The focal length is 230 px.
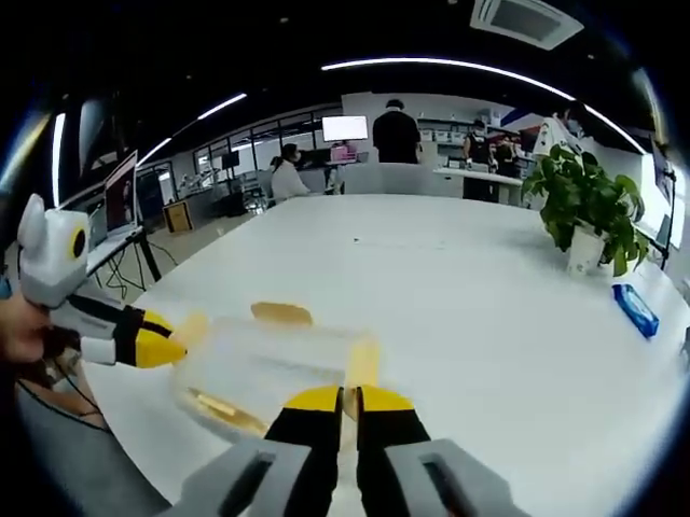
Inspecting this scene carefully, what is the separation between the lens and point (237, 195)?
3778 millimetres

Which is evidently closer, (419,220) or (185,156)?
(419,220)

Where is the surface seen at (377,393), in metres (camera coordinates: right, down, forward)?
(0.015, 0.057, 0.098)

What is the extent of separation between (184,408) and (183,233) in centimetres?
438.6

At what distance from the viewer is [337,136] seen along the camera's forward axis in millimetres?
2267

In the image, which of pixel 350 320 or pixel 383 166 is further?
pixel 383 166

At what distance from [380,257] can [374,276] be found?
0.242ft

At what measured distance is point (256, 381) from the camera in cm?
20.5

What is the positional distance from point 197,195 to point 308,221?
3.957 meters

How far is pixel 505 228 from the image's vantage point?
0.601 meters

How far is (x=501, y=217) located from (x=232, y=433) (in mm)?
987

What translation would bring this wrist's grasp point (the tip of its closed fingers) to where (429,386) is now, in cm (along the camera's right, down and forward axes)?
(7.5, 6.0, 7.7)

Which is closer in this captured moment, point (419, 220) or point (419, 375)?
point (419, 375)

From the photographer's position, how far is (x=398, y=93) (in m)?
3.037

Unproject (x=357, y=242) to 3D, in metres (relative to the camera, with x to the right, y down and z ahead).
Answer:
(0.027, -0.077, 0.543)

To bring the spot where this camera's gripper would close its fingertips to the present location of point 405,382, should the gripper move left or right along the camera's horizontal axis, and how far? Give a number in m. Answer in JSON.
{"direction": "right", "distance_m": 0.051}

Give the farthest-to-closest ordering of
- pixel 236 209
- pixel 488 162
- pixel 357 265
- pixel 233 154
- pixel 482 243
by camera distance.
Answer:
pixel 236 209 → pixel 233 154 → pixel 488 162 → pixel 482 243 → pixel 357 265

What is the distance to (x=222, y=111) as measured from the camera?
10.652 ft

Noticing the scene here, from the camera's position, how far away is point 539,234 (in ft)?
1.829

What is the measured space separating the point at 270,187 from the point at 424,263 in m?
2.209

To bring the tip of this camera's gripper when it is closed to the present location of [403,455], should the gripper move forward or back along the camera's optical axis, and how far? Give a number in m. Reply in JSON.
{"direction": "back", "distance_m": 0.077}

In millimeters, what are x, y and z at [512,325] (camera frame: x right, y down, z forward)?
(237, 73, 254)

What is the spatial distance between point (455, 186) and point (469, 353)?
252.1 centimetres

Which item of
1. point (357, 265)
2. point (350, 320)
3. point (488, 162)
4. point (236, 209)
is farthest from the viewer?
point (236, 209)

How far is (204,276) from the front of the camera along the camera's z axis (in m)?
0.460

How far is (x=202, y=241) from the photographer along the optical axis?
2.720 m

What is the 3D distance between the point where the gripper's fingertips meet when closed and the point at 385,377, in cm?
11.2
